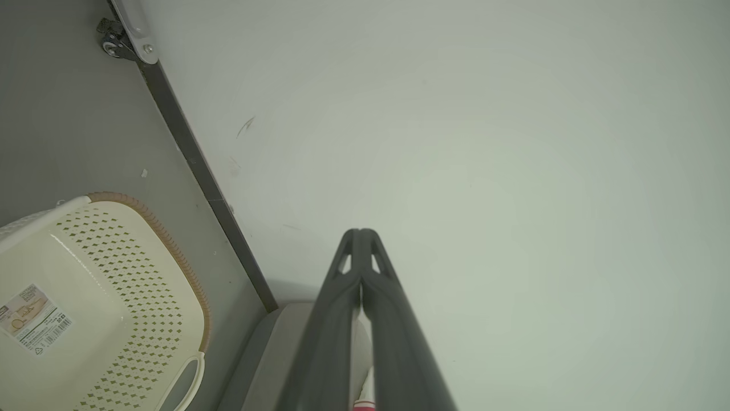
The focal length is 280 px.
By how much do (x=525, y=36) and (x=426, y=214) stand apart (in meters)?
0.37

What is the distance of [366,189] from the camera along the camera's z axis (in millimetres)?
607

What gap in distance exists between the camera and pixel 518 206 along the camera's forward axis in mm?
593

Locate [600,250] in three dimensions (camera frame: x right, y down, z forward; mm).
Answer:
(543, 121, 626)

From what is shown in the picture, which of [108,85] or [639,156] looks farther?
[639,156]

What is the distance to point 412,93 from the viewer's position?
49.6 centimetres

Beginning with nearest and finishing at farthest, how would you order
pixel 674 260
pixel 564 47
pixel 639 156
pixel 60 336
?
pixel 60 336, pixel 564 47, pixel 639 156, pixel 674 260

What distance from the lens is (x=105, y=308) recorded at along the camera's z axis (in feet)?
1.34

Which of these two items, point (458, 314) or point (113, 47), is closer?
point (113, 47)

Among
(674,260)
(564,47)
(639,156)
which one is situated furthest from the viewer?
(674,260)

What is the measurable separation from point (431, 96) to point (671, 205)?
22.20 inches

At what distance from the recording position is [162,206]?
537mm

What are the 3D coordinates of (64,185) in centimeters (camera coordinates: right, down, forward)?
(-42.7, -1.9, 37.3)

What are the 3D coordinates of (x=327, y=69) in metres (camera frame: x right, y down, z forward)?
(-0.065, -0.224, 0.487)

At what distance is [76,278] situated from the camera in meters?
0.37

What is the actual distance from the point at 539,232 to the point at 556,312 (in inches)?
11.20

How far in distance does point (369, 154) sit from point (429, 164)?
0.12 m

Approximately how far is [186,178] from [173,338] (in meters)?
0.33

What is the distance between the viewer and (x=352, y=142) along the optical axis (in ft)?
1.82

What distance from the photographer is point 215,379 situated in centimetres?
62.0

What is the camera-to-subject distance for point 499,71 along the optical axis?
0.46 metres

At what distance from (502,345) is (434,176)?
613mm
